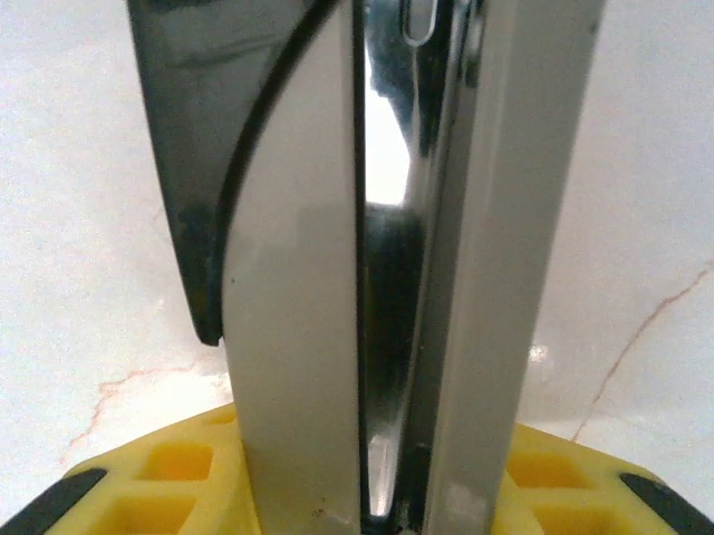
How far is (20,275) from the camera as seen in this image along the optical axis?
0.304 feet

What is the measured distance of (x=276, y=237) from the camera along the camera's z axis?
0.051 m

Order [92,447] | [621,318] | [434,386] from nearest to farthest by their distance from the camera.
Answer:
[434,386]
[621,318]
[92,447]

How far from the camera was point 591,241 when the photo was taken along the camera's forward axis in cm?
8.2

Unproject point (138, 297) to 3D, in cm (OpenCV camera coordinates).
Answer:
(-4.6, 0.6, 9.3)

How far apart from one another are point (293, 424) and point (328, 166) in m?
0.036

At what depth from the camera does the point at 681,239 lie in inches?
3.17

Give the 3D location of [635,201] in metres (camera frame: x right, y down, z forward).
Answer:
(0.051, -0.012, 0.079)

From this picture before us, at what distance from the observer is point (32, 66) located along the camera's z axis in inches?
3.06

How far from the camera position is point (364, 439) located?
64 millimetres

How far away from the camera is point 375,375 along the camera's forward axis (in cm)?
6.1

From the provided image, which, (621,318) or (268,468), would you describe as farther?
(621,318)

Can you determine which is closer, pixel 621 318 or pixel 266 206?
pixel 266 206

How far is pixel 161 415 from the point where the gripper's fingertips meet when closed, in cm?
4.8

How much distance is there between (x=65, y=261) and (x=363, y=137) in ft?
0.248

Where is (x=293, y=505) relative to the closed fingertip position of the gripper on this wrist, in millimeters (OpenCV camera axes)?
(-11, 3, -27)

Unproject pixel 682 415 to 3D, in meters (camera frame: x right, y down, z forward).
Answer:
(0.070, 0.032, 0.093)

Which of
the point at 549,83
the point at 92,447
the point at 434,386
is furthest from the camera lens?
the point at 92,447

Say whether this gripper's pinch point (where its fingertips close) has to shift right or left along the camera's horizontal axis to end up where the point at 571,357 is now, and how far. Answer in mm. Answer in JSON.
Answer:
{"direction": "right", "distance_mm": 44}

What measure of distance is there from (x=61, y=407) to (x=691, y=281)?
0.460 feet

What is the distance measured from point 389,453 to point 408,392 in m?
0.011

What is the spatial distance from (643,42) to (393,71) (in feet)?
0.166

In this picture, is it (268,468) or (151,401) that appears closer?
(268,468)

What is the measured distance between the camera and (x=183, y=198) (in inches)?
2.02

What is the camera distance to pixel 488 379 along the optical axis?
0.158ft
